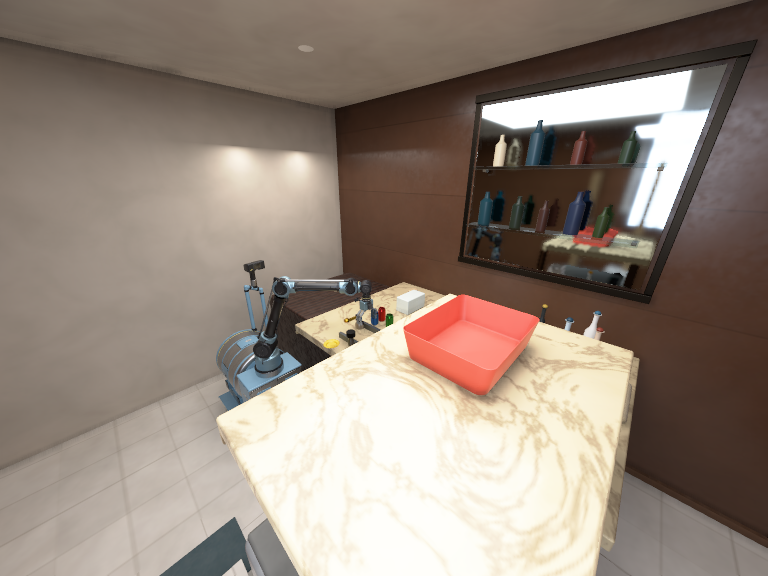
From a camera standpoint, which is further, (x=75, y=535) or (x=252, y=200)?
(x=252, y=200)

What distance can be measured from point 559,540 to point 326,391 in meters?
0.609

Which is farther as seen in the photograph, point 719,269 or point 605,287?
point 605,287

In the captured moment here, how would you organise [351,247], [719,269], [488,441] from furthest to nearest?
[351,247] > [719,269] > [488,441]

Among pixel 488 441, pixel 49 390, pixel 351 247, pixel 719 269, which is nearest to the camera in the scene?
pixel 488 441

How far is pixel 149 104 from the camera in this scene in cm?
198.4

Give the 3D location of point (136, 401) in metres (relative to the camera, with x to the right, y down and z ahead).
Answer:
(-2.193, 1.006, 2.409)

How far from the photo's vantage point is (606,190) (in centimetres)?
162.6

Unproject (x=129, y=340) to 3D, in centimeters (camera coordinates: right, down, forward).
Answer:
(-211.6, 43.7, 226.1)

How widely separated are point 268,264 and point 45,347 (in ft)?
5.511

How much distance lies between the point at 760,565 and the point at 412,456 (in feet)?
7.964

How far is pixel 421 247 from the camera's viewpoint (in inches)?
106.59

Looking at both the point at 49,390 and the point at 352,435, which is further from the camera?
the point at 49,390

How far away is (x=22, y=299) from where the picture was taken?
5.904 feet

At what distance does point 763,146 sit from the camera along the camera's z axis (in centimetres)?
122.9

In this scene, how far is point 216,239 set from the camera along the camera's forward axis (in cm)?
252.7

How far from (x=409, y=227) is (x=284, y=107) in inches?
66.28

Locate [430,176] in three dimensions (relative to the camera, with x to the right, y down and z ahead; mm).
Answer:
(415, -996, 2429)

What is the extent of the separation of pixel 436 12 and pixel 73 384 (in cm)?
341.0

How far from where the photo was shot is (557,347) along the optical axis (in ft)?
3.434

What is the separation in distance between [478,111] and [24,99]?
2859mm

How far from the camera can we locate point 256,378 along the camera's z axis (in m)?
1.943

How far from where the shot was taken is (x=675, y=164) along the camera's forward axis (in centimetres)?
141.3
